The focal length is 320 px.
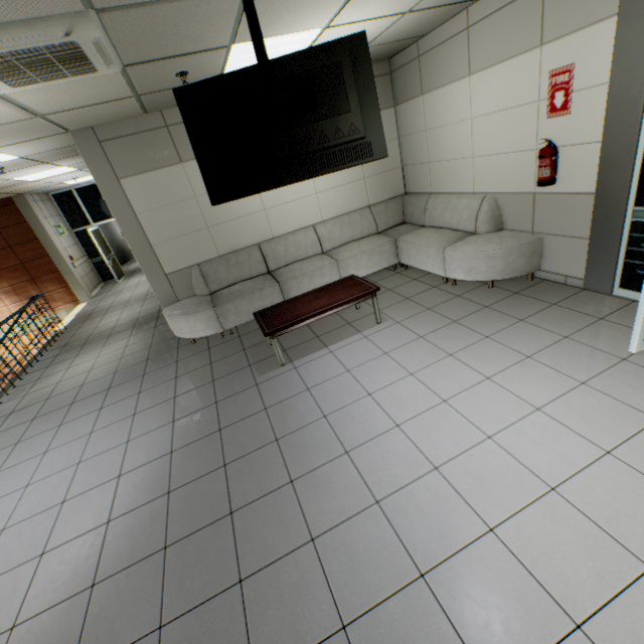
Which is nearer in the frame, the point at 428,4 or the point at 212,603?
the point at 212,603

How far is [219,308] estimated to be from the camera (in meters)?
5.02

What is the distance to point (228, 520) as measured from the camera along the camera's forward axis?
2.42 m

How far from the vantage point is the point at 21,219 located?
9062 mm

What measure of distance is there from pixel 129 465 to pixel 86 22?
3531mm

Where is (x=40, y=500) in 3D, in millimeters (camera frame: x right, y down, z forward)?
(-2697, 1713, 3088)

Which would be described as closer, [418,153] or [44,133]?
[44,133]

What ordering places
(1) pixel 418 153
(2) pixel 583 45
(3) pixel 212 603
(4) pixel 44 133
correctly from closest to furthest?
(3) pixel 212 603, (2) pixel 583 45, (4) pixel 44 133, (1) pixel 418 153

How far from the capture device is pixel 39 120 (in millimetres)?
3584

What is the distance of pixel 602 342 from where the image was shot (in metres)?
3.06

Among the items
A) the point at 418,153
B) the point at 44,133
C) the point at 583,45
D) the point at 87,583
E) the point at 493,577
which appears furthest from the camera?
the point at 418,153

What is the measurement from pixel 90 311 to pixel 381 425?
9451 mm

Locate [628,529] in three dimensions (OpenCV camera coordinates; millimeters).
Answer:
(1688, 1144, 1773)

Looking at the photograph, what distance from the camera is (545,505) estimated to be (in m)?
1.98

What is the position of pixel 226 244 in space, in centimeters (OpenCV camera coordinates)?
(-164, -135, 557)

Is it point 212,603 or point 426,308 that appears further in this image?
point 426,308

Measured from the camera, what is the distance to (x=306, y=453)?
9.14 feet

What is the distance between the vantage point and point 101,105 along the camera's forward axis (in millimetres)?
3662

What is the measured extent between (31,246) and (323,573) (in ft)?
38.8

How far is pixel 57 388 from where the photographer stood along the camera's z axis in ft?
16.9

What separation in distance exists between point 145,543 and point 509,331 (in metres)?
3.91

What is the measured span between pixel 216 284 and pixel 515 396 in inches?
180

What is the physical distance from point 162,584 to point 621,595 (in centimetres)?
261
